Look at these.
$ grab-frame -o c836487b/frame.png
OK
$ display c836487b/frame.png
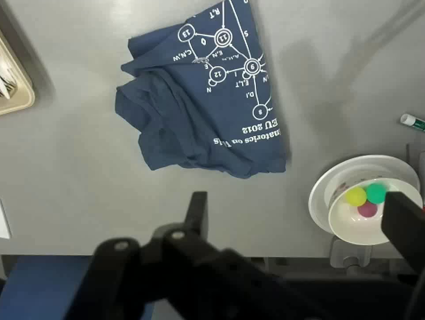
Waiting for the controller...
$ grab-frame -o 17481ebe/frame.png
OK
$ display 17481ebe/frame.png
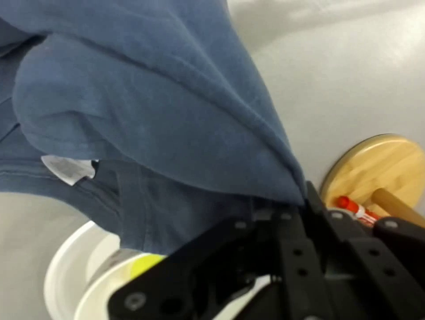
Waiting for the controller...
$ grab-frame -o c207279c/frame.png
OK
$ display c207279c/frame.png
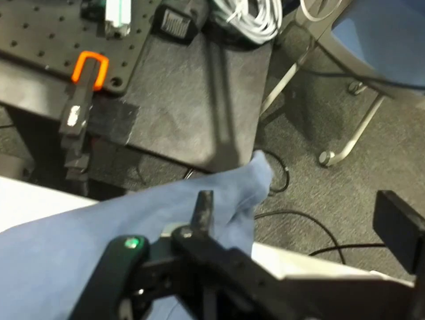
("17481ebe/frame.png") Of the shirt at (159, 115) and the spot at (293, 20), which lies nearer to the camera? Between the shirt at (159, 115) and the spot at (293, 20), the lens is nearest to the shirt at (159, 115).
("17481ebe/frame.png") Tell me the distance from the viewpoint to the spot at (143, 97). The range from the camera to the spot at (143, 97) is 16.1 cm.
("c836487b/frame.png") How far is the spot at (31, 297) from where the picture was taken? Along the camera's viewing axis, the spot at (31, 297) is 92.0 cm out.
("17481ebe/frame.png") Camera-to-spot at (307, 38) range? The camera's distance to the spot at (307, 38) comes out to 32.2 cm.
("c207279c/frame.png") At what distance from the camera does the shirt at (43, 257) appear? Along the camera's viewing axis, the shirt at (43, 257) is 30.5 cm out.
